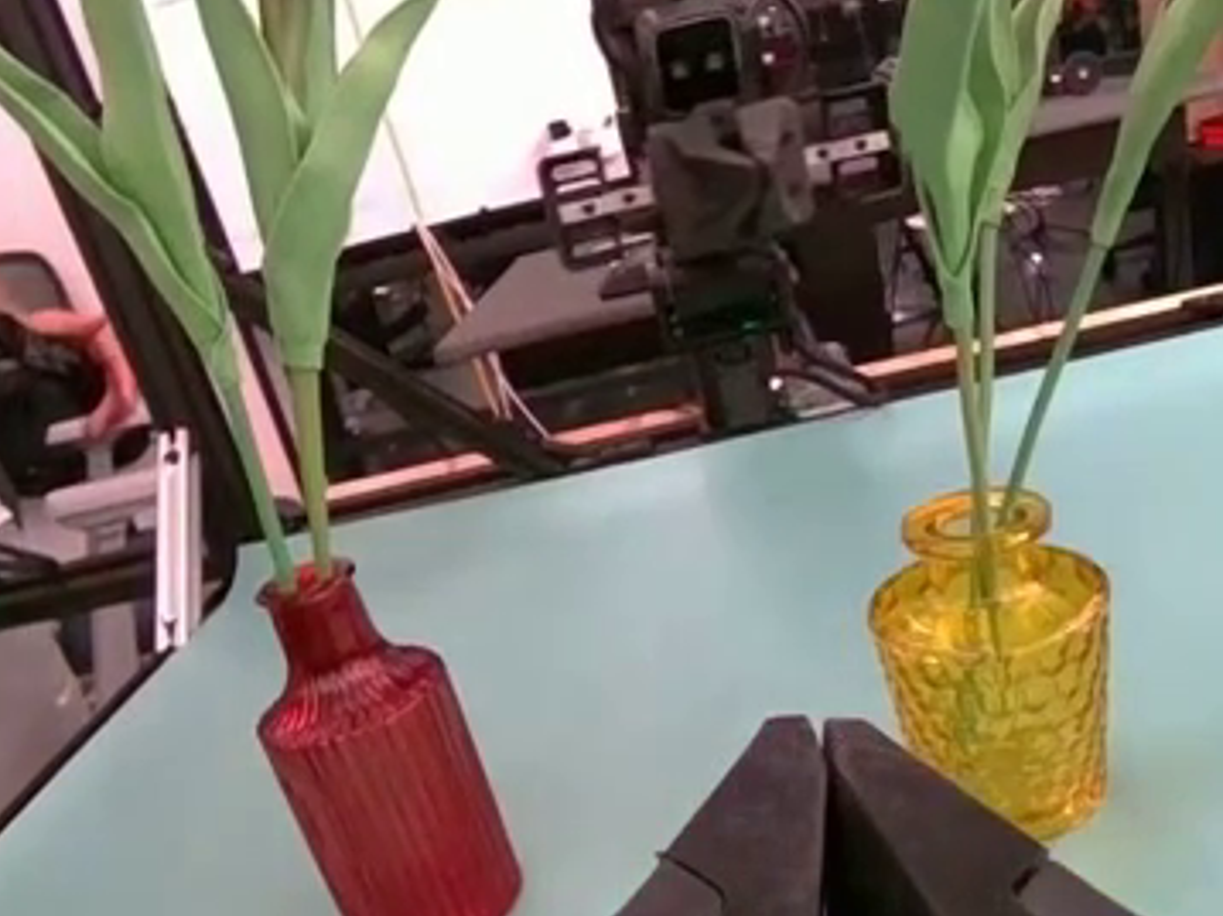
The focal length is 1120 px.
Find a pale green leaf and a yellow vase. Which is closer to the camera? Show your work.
Pale green leaf: pixel (312, 230), depth ≈ 27.6 cm
Yellow vase: pixel (988, 654), depth ≈ 31.4 cm
Depths: 27.6 < 31.4
Closer: pale green leaf
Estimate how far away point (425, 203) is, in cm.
322.6
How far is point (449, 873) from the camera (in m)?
0.35
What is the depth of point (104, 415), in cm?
78.4
